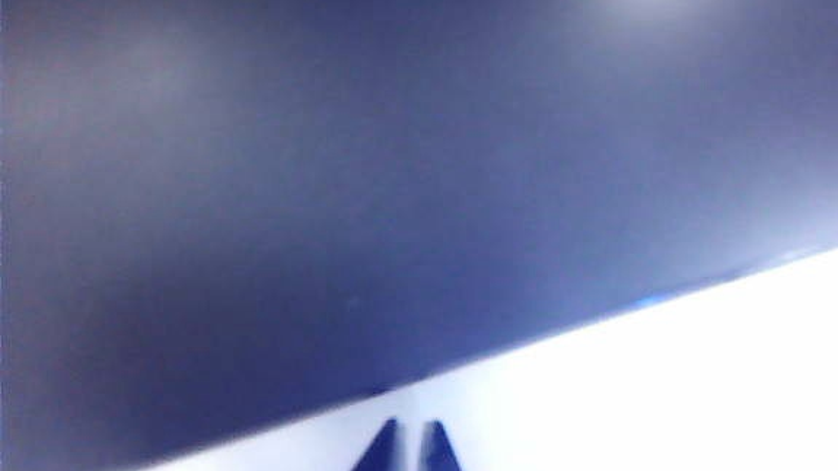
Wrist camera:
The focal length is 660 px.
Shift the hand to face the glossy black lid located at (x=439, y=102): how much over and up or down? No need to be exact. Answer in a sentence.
Move 3 mm right and 37 mm up to align with the glossy black lid located at (x=439, y=102).
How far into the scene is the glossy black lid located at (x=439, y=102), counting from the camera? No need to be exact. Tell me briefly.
About 105 mm from the camera.
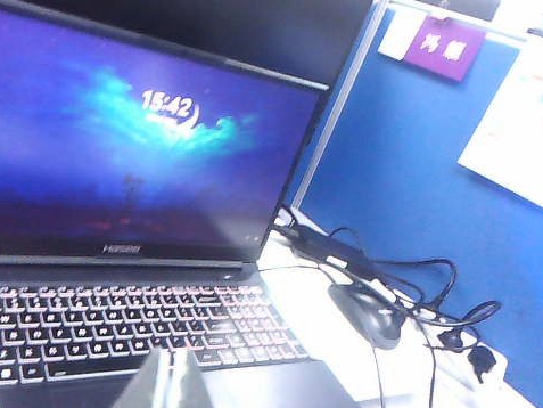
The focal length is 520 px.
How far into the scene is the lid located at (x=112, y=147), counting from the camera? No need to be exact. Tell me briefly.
About 479 mm from the camera.
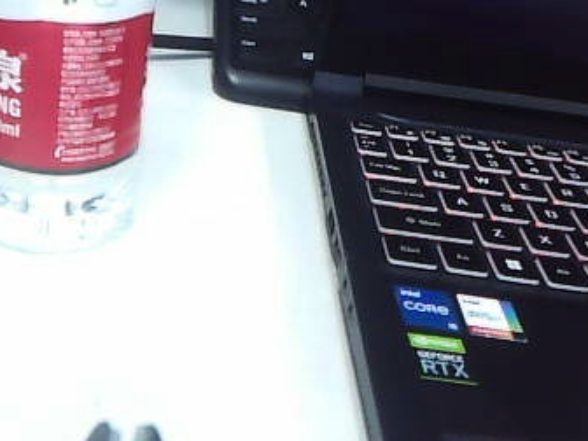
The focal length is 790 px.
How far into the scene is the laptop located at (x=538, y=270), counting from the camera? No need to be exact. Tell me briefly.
About 286 mm from the camera.
